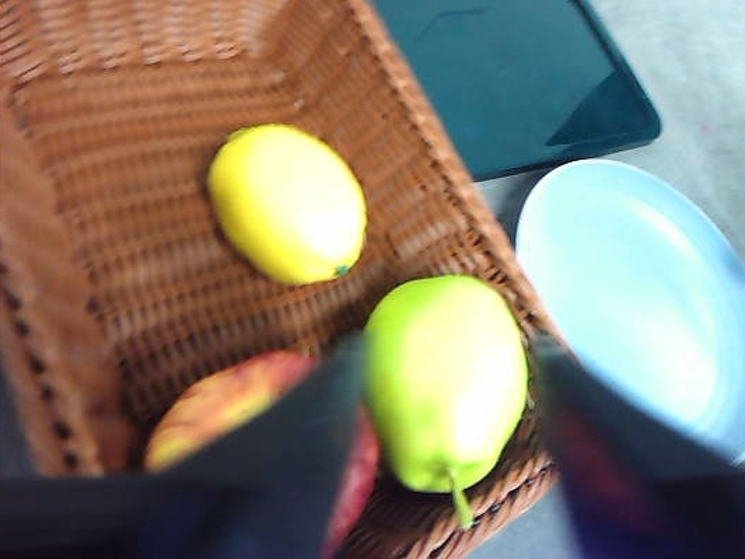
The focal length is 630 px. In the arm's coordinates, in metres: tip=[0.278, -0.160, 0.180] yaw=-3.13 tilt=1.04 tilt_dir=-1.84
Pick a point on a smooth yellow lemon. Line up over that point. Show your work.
Smooth yellow lemon: at (287, 203)
Spot straight below the gripper: (271, 508)
Error right in the image: about -0.024 m, after correcting for the viewing angle (in raw pixels, the point is right of the landing spot)
Error up in the image: about 0.103 m
Image right, in the arm's axes = (cos(yaw), sin(yaw)) = (cos(-3.13), sin(-3.13)) = (-1.000, -0.012)
Image up, in the arm's axes = (-sin(yaw), cos(yaw)) = (0.012, -1.000)
Move = error right * image right + error up * image up = -0.024 * (-1.000, -0.012) + 0.103 * (0.012, -1.000) = (0.025, -0.103) m
New position = tip + move = (0.278, -0.160) + (0.025, -0.103) = (0.303, -0.263) m
Distance to move = sqrt(0.025^2 + (-0.103)^2) = 0.106 m
Lined up to begin with (within 0.02 m)? 0.106 >= 0.02, so no
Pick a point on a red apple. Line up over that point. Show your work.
Red apple: at (223, 404)
Spot straight below the gripper: (271, 508)
Error right in the image: about -0.033 m
Error up in the image: about 0.014 m
Image right, in the arm's axes = (cos(yaw), sin(yaw)) = (cos(-3.13), sin(-3.13)) = (-1.000, -0.012)
Image up, in the arm's axes = (-sin(yaw), cos(yaw)) = (0.012, -1.000)
Move = error right * image right + error up * image up = -0.033 * (-1.000, -0.012) + 0.014 * (0.012, -1.000) = (0.033, -0.014) m
New position = tip + move = (0.278, -0.160) + (0.033, -0.014) = (0.311, -0.174) m
Distance to move = sqrt(0.033^2 + (-0.014)^2) = 0.036 m
Lined up to begin with (within 0.02 m)? 0.036 >= 0.02, so no
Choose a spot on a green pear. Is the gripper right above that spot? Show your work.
Green pear: at (443, 377)
Spot straight below the gripper: (271, 508)
Error right in the image: about 0.042 m
Error up in the image: about 0.037 m
Image right, in the arm's axes = (cos(yaw), sin(yaw)) = (cos(-3.13), sin(-3.13)) = (-1.000, -0.012)
Image up, in the arm's axes = (-sin(yaw), cos(yaw)) = (0.012, -1.000)
Move = error right * image right + error up * image up = 0.042 * (-1.000, -0.012) + 0.037 * (0.012, -1.000) = (-0.042, -0.038) m
New position = tip + move = (0.278, -0.160) + (-0.042, -0.038) = (0.236, -0.198) m
Distance to move = sqrt((-0.042)^2 + (-0.038)^2) = 0.057 m
Lined up (within 0.02 m)? 0.057 >= 0.02, so no
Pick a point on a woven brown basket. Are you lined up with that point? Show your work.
Woven brown basket: at (119, 42)
Spot straight below the gripper: (271, 508)
Error right in the image: about -0.110 m
Error up in the image: about 0.196 m
Image right, in the arm's axes = (cos(yaw), sin(yaw)) = (cos(-3.13), sin(-3.13)) = (-1.000, -0.012)
Image up, in the arm's axes = (-sin(yaw), cos(yaw)) = (0.012, -1.000)
Move = error right * image right + error up * image up = -0.110 * (-1.000, -0.012) + 0.196 * (0.012, -1.000) = (0.112, -0.195) m
New position = tip + move = (0.278, -0.160) + (0.112, -0.195) = (0.390, -0.355) m
Distance to move = sqrt(0.112^2 + (-0.195)^2) = 0.225 m
Lined up (within 0.02 m)? 0.225 >= 0.02, so no
